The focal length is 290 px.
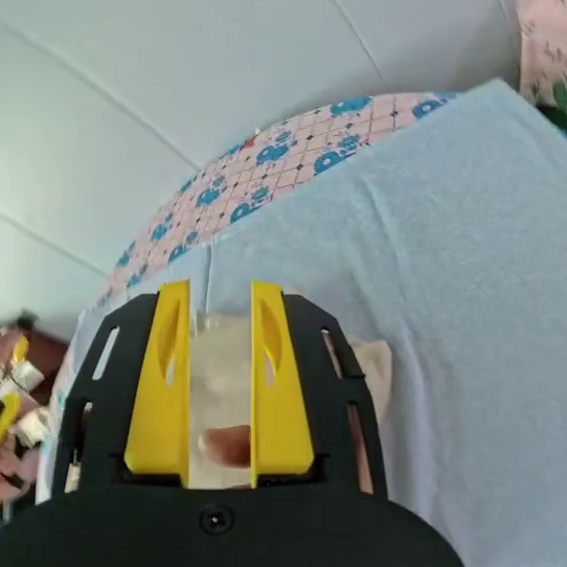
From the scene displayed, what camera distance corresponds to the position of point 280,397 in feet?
0.24

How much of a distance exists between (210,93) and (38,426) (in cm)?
175.3

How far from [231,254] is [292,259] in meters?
0.12

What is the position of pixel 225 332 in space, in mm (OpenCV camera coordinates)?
(-72, 61, 356)

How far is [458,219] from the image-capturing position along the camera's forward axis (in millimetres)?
269

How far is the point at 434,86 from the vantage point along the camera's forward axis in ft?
2.06

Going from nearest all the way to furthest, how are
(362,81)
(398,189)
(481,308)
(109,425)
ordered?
(109,425)
(481,308)
(398,189)
(362,81)

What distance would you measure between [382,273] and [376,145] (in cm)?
20.0

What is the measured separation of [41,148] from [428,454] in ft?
3.10

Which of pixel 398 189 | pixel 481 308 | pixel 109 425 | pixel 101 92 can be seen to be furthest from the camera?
pixel 101 92

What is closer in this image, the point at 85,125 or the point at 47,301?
the point at 85,125

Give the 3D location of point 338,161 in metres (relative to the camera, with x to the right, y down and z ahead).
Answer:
(0.087, -0.181, 0.419)

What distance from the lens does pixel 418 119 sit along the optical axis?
36.1cm

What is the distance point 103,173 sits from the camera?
2.125ft

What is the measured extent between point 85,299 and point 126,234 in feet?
1.30

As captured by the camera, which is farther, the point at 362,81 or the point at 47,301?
the point at 47,301

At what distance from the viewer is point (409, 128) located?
1.165 feet

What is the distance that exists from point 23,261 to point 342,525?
46.29 inches

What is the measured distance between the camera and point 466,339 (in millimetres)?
220

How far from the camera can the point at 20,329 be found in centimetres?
95.6

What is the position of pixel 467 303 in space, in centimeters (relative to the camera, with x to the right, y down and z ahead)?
(16.1, 1.6, 23.2)

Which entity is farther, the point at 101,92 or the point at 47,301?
the point at 47,301

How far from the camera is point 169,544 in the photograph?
36 mm
